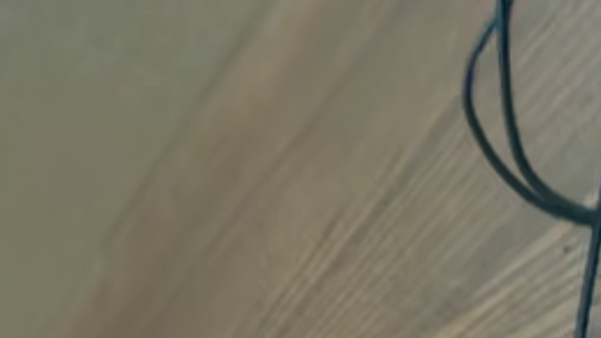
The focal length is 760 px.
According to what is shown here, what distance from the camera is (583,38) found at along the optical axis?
1.298 feet

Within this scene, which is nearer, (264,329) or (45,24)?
(264,329)

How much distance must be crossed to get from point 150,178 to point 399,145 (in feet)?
1.224

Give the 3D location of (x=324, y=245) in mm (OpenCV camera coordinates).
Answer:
(16, 53, 514)

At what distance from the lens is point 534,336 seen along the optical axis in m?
0.362

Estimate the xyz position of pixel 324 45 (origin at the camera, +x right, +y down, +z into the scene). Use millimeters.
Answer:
(17, -93, 590)

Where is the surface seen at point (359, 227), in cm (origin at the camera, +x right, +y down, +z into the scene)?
(3.7, 3.8, 49.0)

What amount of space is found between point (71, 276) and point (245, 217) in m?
0.361

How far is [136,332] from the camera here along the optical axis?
706mm

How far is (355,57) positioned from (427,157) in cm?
12.1

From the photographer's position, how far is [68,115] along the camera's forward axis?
2.374 feet

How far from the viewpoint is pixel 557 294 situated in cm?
35.9

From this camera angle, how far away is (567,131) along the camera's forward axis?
38.6 cm

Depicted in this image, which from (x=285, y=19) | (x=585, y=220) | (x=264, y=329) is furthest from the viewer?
(x=285, y=19)

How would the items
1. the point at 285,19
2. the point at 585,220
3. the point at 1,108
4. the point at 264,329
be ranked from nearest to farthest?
1. the point at 585,220
2. the point at 264,329
3. the point at 285,19
4. the point at 1,108

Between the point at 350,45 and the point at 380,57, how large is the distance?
0.133 ft

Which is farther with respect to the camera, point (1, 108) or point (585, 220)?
point (1, 108)

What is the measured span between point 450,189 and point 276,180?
18.5 centimetres

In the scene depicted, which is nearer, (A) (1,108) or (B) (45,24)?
(B) (45,24)

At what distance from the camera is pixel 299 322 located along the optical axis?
20.03 inches

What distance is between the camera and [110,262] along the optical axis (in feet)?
2.660

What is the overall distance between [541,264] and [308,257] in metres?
0.189

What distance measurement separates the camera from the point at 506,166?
40.8 cm
